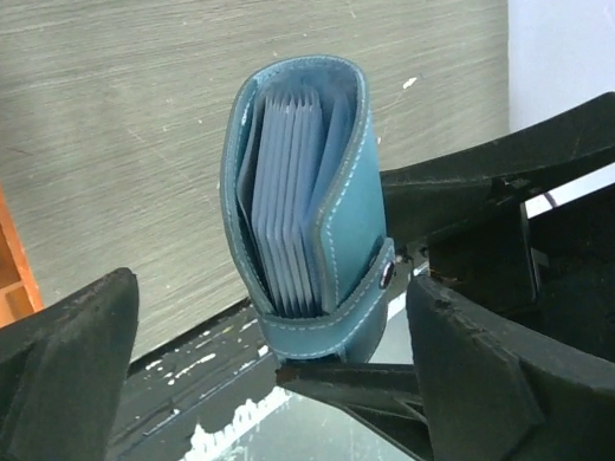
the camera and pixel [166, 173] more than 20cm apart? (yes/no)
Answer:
yes
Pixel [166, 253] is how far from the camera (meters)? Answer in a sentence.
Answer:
The camera is separated from pixel [166, 253] by 0.417m.
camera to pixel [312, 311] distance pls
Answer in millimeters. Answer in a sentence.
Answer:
Seen from the camera, pixel [312, 311] lies at a depth of 145mm.
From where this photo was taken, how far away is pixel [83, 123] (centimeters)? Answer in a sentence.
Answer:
Relative to the camera, pixel [83, 123] sits at a depth of 34.9cm.
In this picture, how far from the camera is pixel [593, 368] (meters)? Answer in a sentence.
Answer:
The camera is separated from pixel [593, 368] by 0.079m.
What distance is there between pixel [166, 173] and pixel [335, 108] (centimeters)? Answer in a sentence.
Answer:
As the crow flies, pixel [166, 173] to pixel [335, 108] is 29.3cm.
